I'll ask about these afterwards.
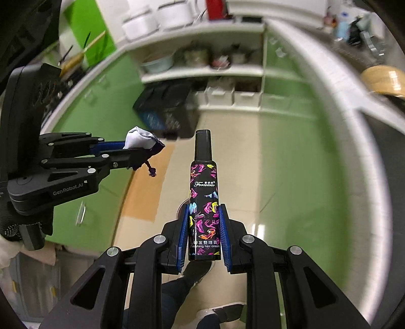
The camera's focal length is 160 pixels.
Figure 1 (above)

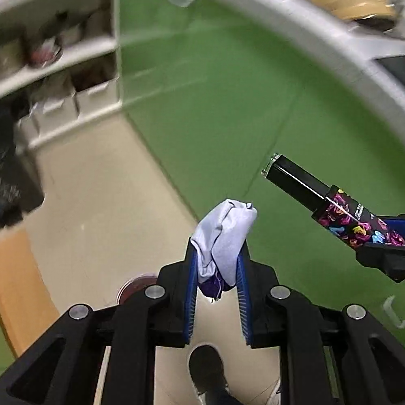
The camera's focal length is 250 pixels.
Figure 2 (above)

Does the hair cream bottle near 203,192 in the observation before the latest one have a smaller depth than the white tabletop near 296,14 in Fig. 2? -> yes
